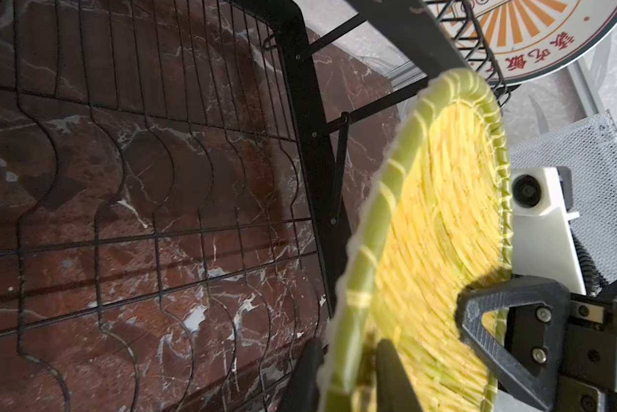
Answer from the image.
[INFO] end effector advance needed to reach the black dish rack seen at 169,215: 6.5 inches
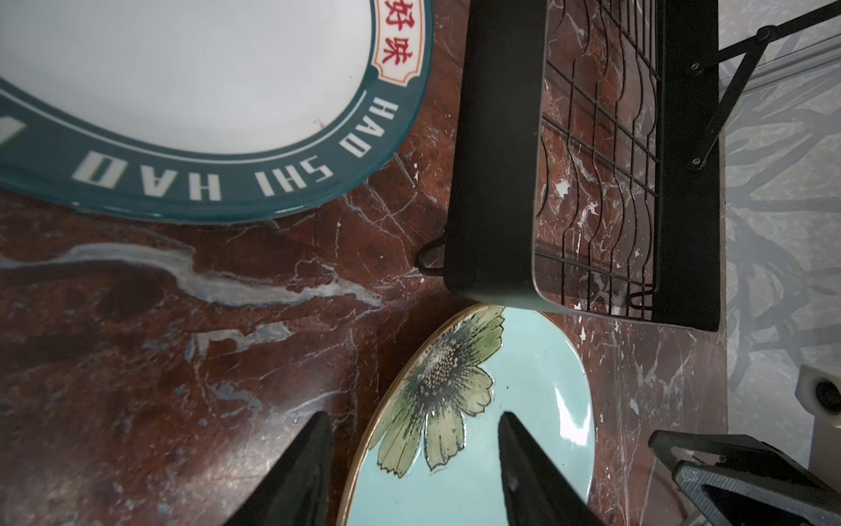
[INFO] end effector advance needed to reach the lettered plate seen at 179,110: 2.1 inches
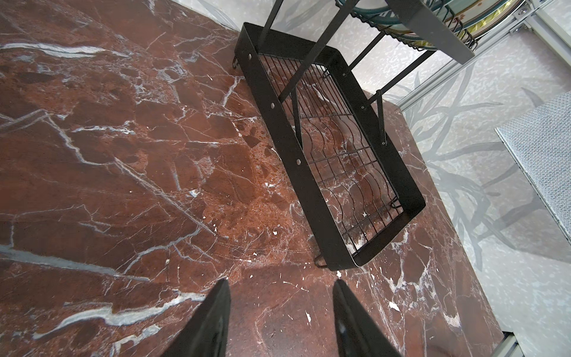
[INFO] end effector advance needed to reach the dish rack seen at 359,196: 12.1 inches
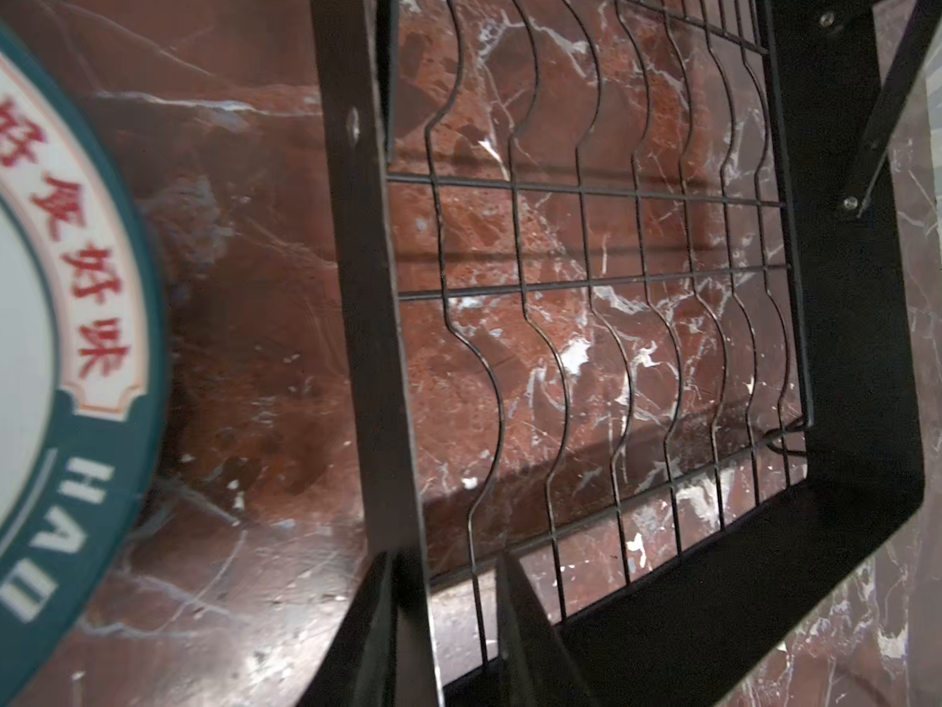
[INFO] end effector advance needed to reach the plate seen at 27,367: 1.1 inches
